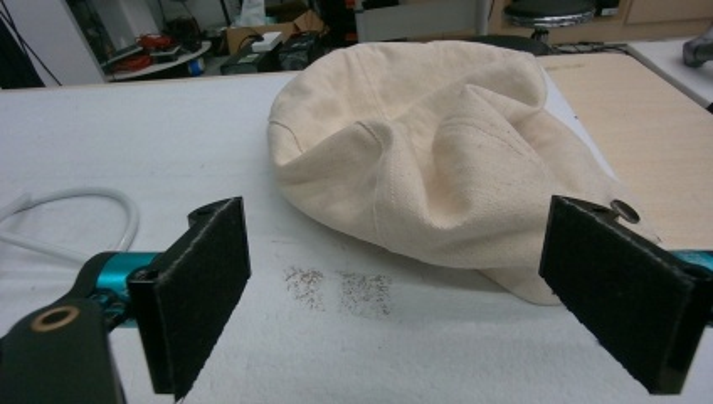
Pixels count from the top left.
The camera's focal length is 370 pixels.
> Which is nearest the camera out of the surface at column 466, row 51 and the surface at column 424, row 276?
The surface at column 424, row 276.
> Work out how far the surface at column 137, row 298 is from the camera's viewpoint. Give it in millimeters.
62 millimeters.
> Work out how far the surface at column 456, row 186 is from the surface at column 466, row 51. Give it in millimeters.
182 millimeters.
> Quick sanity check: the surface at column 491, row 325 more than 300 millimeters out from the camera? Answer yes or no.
No.
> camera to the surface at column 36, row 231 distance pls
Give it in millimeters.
229 millimeters.
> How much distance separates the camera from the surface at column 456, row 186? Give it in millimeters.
138 millimeters.
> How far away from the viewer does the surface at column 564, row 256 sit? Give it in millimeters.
88 millimeters.
